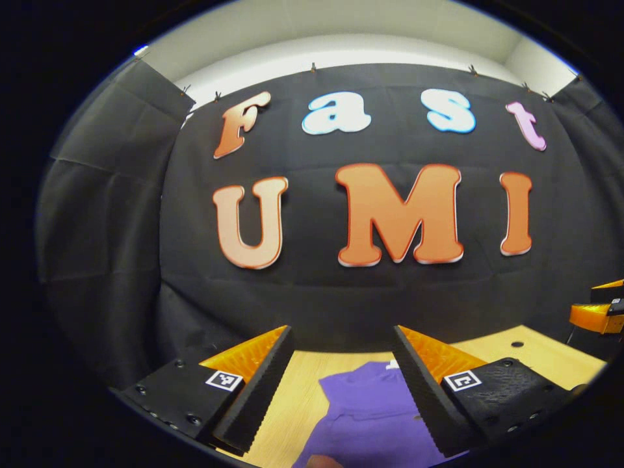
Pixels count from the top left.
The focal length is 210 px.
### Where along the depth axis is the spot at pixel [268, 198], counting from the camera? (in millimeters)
about 623 mm

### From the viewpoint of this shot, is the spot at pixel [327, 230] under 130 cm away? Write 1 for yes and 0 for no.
1

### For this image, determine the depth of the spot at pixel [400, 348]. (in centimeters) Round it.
about 10 cm

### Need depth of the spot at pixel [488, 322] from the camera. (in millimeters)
about 455 mm

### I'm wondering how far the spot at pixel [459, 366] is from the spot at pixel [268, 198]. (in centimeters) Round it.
about 63 cm

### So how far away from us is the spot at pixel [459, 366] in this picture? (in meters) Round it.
about 0.06 m

